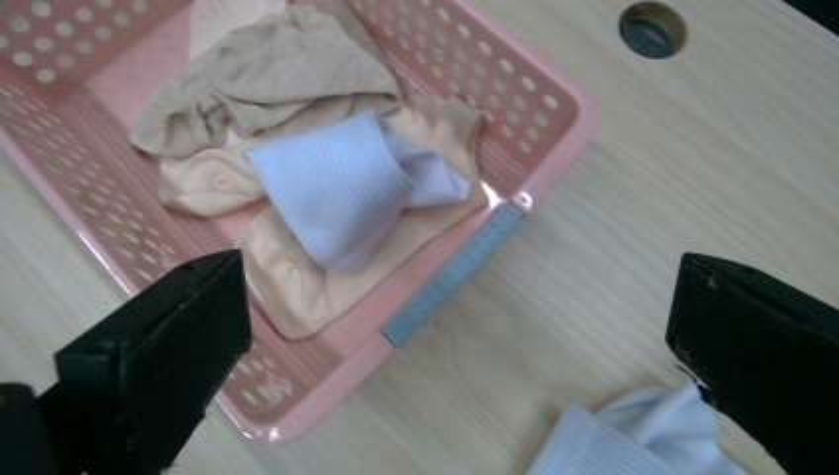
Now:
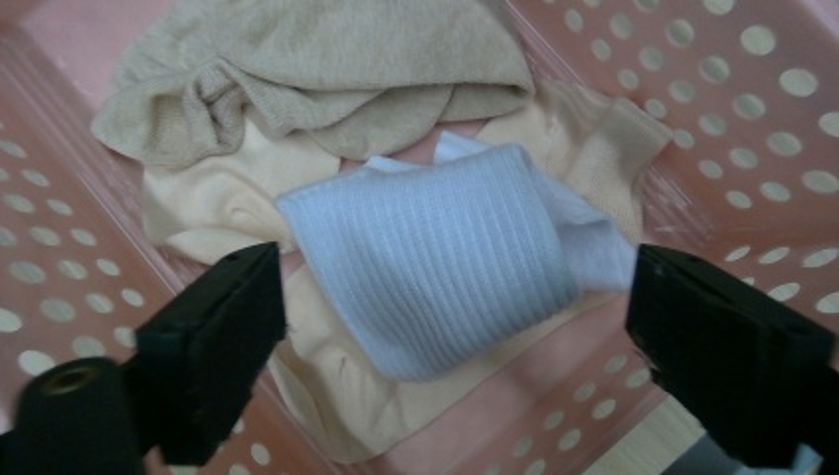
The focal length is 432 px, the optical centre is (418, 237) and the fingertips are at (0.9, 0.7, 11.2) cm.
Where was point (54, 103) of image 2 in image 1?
[103, 128]
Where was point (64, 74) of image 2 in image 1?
[111, 110]
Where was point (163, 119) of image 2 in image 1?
[174, 131]
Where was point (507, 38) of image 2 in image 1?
[383, 69]
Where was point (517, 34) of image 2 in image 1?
[390, 68]
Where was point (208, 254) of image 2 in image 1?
[202, 205]
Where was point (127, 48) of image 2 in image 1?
[153, 92]
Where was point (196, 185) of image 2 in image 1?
[195, 168]
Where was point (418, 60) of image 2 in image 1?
[328, 81]
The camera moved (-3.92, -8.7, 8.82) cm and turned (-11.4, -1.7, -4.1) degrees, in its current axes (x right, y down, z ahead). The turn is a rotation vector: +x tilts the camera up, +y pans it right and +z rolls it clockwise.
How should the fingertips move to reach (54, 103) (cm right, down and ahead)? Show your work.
Match in image 1: (103, 128)
Lens distortion: small
Corrected for the turn = (103, 128) rotated by (11.4, 1.7, 4.1) degrees = (111, 10)
Parallax in y = 10 - 103 = -93 px
Pixels from centre = 10 - 237 = -227 px
Depth = (focal length * move down - pixels from centre * move ahead) / parallax = (432 * (-8.7) - (-227) * 8.82) / (-93) = (-3758.4 - (-2002.14)) / (-93) = -1756.26 / (-93) = 18.9 cm
Right of the camera ≈ -16.1 cm
Down from the camera ≈ -5.9 cm
From the fingertips = (right, down, depth) - fingertips = (-16.1, -5.9, 18.9) - (0.9, 0.7, 11.2) = (-17.0, -6.6, 7.7) cm
Would closing now pinch that exact spot? no
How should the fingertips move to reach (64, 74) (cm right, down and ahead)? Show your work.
Match in image 1: (111, 110)
Lens distortion: small
Corrected for the turn = (111, 110) rotated by (11.4, 1.7, 4.1) degrees = (118, -10)
Parallax in y = -10 - 74 = -84 px
Pixels from centre = -10 - 237 = -247 px
Depth = (focal length * move down - pixels from centre * move ahead) / parallax = (432 * (-8.7) - (-247) * 8.82) / (-84) = (-3758.4 - (-2178.54)) / (-84) = -1579.86 / (-84) = 18.8 cm
Right of the camera ≈ -15.6 cm
Down from the camera ≈ -7.2 cm
From the fingertips = (right, down, depth) - fingertips = (-15.6, -7.2, 18.8) - (0.9, 0.7, 11.2) = (-16.5, -7.9, 7.6) cm
Would closing now pinch that exact spot? no
